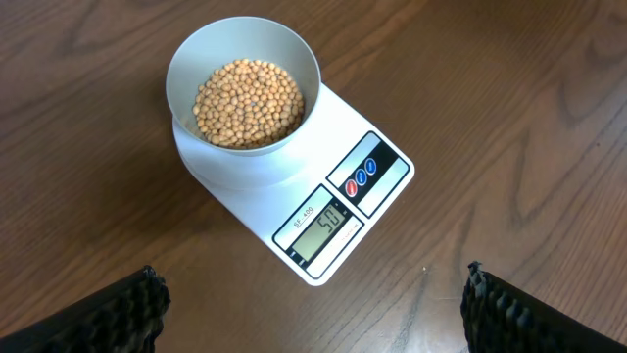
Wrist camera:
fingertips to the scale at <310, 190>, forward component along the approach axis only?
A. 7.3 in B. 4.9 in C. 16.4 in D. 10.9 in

A

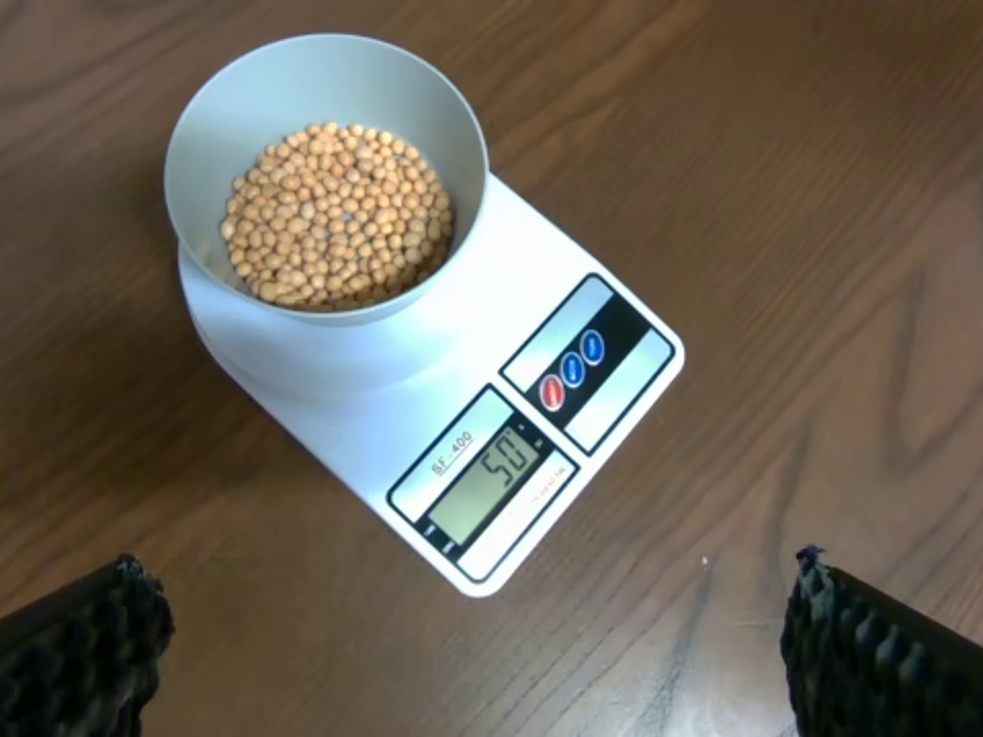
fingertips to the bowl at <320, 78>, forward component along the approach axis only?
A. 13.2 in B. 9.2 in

B

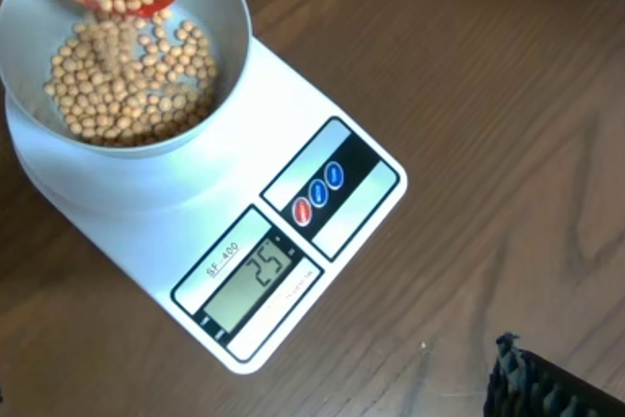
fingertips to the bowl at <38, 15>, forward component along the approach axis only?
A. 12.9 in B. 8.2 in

B

